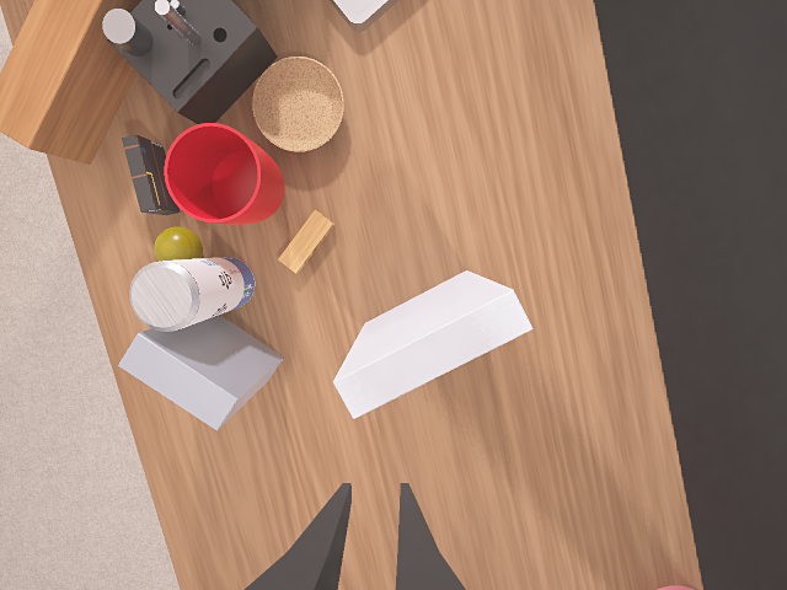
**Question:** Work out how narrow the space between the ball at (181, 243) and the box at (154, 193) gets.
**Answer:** 1.6 cm

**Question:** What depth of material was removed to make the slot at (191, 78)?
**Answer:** 0.5 cm

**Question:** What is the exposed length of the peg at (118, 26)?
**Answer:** 2.6 cm

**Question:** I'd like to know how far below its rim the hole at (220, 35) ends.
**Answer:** 1.0 cm

